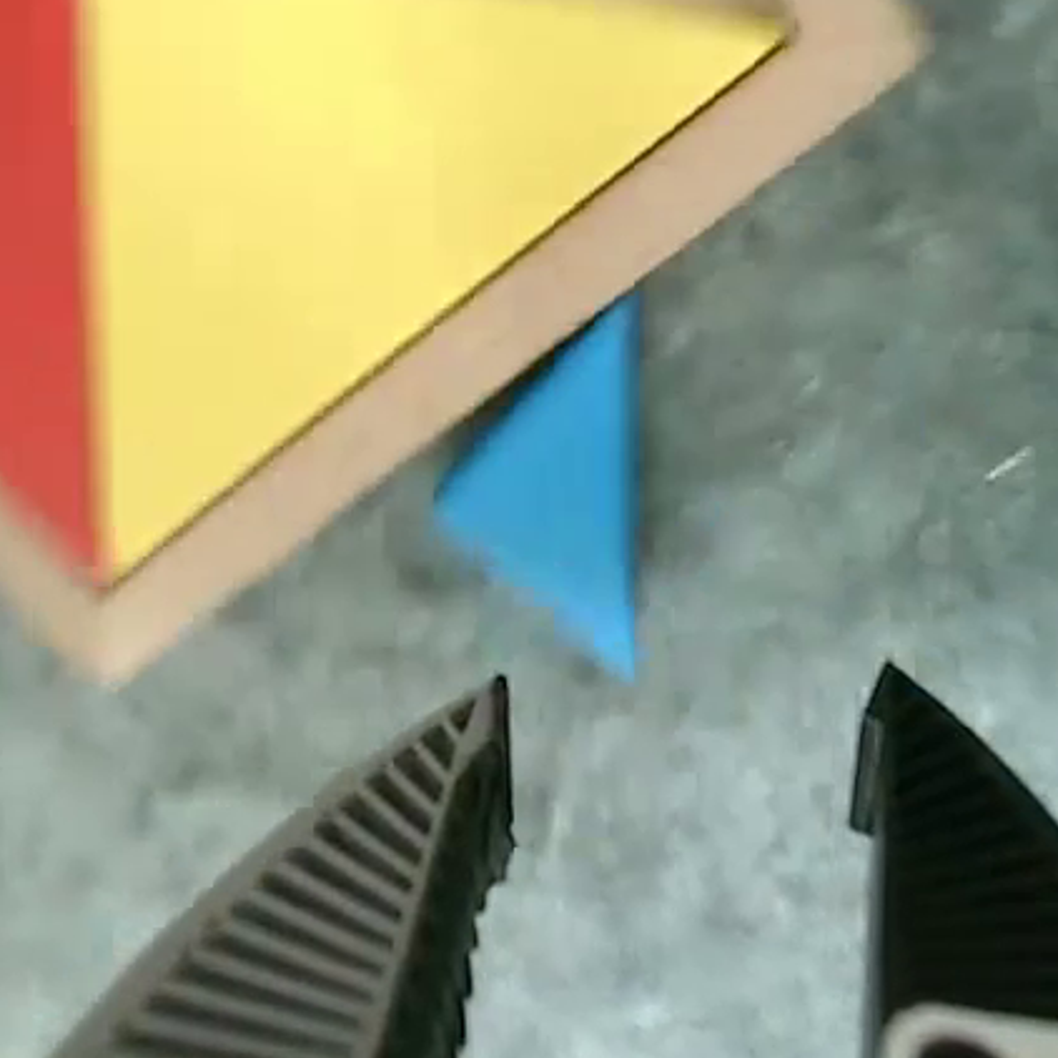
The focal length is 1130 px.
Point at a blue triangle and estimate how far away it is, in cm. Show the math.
Position in the image: (562, 480)
Edge pixels: (440, 479), (640, 485)
Size in pixels = sqrt((640 - 440)^2 + (485 - 479)^2) = 200 px
Physical size: about 2.4 cm
Distance from the camera = focal length * physical size / size in pixels = 1130 * 2.4 / 200 = 13.6 cm
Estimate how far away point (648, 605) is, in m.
0.150
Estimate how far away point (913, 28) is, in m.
0.122
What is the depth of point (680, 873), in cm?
17.2
